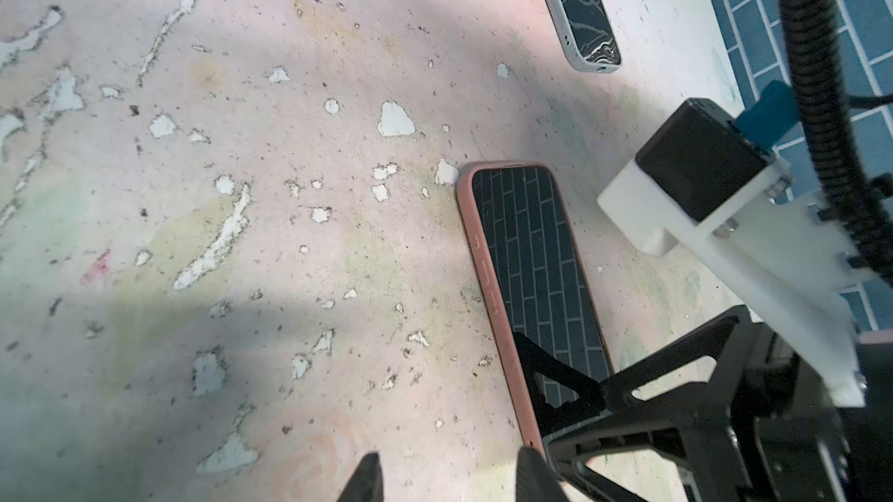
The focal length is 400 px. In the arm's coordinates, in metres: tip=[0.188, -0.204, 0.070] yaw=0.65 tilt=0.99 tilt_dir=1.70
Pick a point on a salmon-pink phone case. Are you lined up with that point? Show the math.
Salmon-pink phone case: pixel (465, 189)
Where the gripper would land if lowered straight down: (336, 444)
Offset right in the picture ≈ 0.052 m
Offset up in the picture ≈ 0.103 m
Picture right, in the arm's axes = (cos(yaw), sin(yaw)) = (cos(0.65), sin(0.65)) = (0.796, 0.605)
Picture up, in the arm's axes = (-sin(yaw), cos(yaw)) = (-0.605, 0.796)
Move = offset right * picture right + offset up * picture up = 0.052 * (0.796, 0.605) + 0.103 * (-0.605, 0.796) = (-0.021, 0.113) m
Target = tip + move = (0.188, -0.204) + (-0.021, 0.113) = (0.167, -0.091) m
Distance to move = sqrt((-0.021)^2 + 0.113^2) = 0.115 m
Lined up (within 0.02 m)? 0.115 >= 0.02, so no
